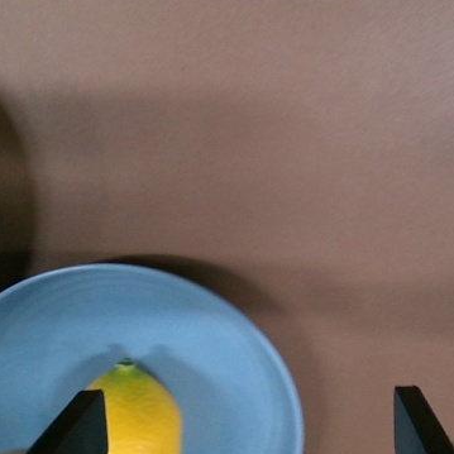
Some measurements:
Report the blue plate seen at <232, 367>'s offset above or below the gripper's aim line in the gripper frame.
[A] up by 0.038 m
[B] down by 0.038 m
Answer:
B
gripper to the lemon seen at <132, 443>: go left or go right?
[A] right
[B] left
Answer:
B
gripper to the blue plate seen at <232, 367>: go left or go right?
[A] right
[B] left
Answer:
B
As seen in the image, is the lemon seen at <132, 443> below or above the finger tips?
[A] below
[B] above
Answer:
A
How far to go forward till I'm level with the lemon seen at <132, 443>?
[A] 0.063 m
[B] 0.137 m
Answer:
A
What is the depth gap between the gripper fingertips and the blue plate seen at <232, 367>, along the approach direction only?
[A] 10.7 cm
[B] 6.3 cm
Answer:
A
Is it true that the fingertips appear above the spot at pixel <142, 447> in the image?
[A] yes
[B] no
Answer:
A
